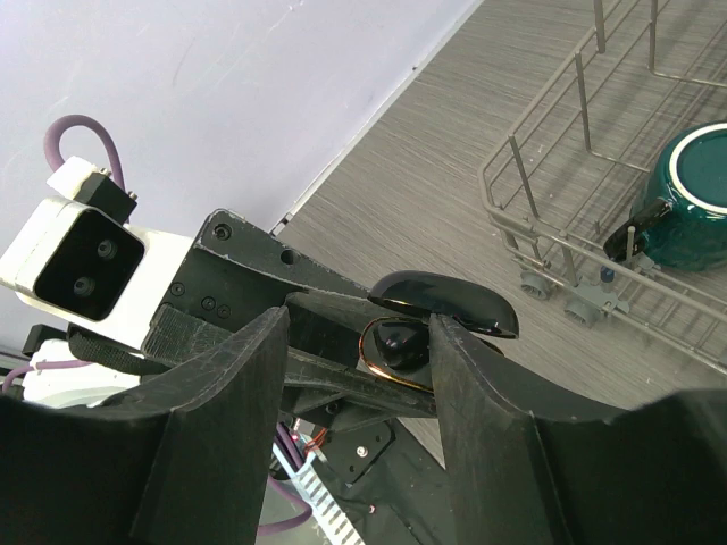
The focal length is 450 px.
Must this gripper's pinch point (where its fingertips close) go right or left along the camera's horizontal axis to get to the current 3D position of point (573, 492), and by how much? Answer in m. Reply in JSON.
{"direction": "right", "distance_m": 0.029}

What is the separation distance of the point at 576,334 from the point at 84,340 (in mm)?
385

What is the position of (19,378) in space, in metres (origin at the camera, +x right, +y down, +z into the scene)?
(-0.348, 0.107, 0.443)

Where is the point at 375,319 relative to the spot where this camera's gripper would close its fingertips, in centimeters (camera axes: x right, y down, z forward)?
(0.7, 0.0, 1.5)

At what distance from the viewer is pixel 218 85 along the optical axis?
56.2 centimetres

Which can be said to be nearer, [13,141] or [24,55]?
[24,55]

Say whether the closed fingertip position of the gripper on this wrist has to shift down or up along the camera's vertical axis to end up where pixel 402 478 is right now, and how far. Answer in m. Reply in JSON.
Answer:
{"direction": "down", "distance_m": 0.177}

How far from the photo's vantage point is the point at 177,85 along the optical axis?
53.4 centimetres

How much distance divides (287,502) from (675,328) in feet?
1.323

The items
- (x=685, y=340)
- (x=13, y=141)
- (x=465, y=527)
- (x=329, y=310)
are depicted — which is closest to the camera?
(x=465, y=527)

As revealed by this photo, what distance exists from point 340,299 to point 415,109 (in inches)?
20.16

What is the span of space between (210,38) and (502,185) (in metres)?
0.388

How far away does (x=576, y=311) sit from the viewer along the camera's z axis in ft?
1.267

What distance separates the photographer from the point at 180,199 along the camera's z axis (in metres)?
0.611

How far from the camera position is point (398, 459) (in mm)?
428

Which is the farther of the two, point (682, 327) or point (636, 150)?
point (636, 150)

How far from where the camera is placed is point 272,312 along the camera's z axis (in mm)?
145

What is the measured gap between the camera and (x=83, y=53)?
46.2 cm

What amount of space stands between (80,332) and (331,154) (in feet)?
1.793

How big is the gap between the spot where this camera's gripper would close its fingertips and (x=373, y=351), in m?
0.016

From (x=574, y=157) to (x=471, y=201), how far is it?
0.118 metres

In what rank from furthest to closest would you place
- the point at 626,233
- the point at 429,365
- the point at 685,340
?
the point at 685,340
the point at 626,233
the point at 429,365

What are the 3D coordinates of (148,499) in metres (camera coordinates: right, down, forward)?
(-0.030, 0.031, 0.061)

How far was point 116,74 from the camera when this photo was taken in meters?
0.490

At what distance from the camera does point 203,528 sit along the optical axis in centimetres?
8.0

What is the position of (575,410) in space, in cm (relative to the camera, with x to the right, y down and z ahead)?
(3.3, 2.2, 7.0)

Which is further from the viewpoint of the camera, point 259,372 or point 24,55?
point 24,55
